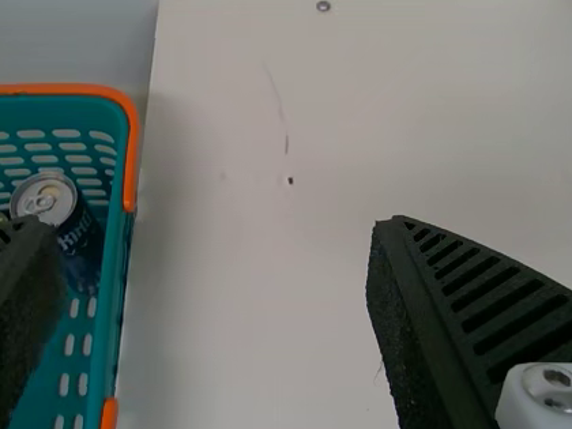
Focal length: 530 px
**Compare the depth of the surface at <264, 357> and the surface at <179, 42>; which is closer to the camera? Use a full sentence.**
In the depth comparison of the surface at <264, 357> and the surface at <179, 42>, the closer one is the surface at <264, 357>.

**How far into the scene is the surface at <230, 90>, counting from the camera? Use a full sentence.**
In camera coordinates, the surface at <230, 90> has a depth of 486 mm.

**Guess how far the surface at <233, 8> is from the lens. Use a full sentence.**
The surface at <233, 8> has a depth from the camera of 530 mm.

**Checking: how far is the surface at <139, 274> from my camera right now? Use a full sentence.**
Seen from the camera, the surface at <139, 274> lies at a depth of 406 mm.

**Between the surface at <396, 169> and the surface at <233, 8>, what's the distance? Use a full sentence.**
The surface at <233, 8> lies at a distance from the surface at <396, 169> of about 239 mm.

